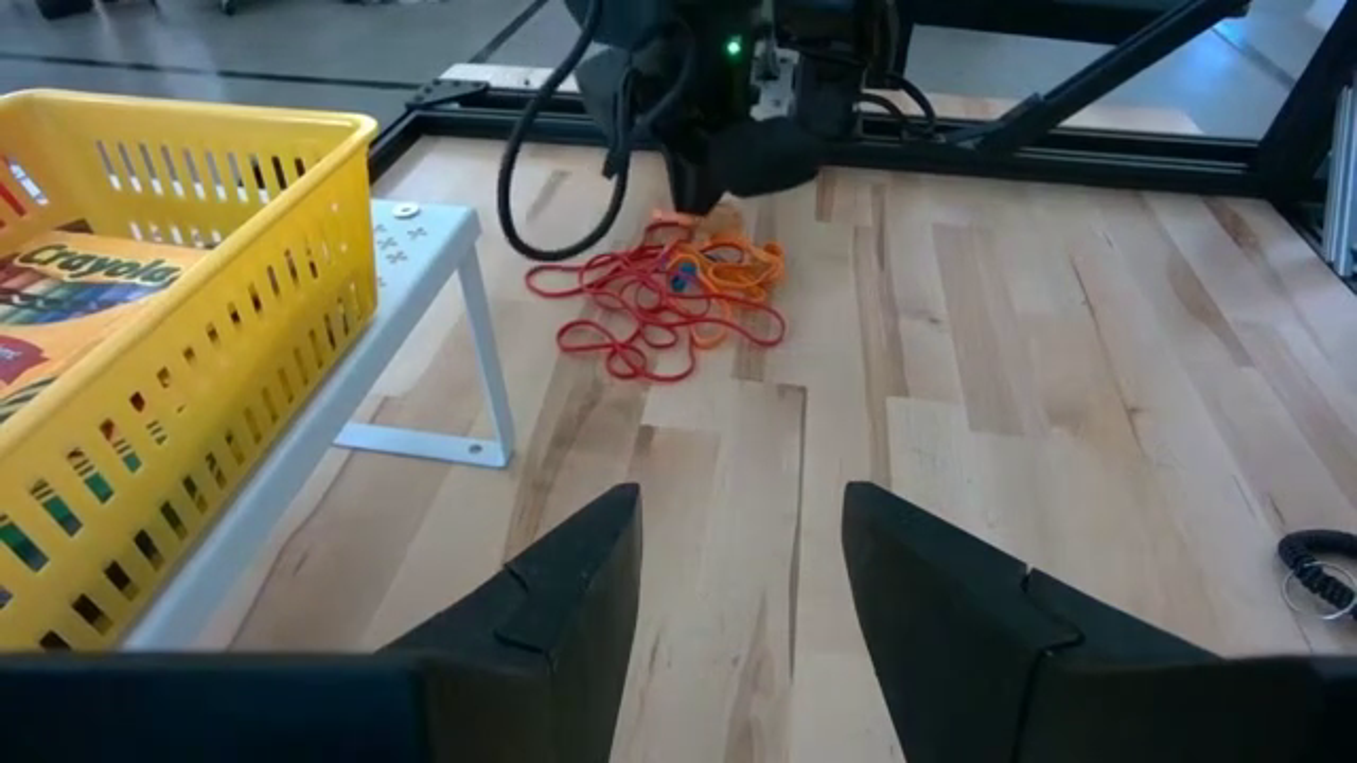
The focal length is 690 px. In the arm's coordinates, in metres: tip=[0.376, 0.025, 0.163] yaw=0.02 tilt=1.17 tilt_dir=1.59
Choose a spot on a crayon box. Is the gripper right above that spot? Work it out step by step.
Crayon box: pixel (77, 297)
Where the gripper would land: below the picture
Offset right in the picture ≈ -0.152 m
Offset up in the picture ≈ 0.063 m
Picture right, in the arm's axes = (cos(yaw), sin(yaw)) = (cos(0.02), sin(0.02)) = (1.000, 0.020)
Picture up, in the arm's axes = (-sin(yaw), cos(yaw)) = (-0.020, 1.000)
Move = offset right × picture right + offset up × picture up = -0.152 × (1.000, 0.020) + 0.063 × (-0.020, 1.000) = (-0.153, 0.060) m
Target = tip + move = (0.376, 0.025) + (-0.153, 0.060) = (0.223, 0.085) m
Length of the move = √((-0.153)² + 0.060²) = 0.164 m
Lined up (within 0.02 m)? 0.164 ≥ 0.02, so no
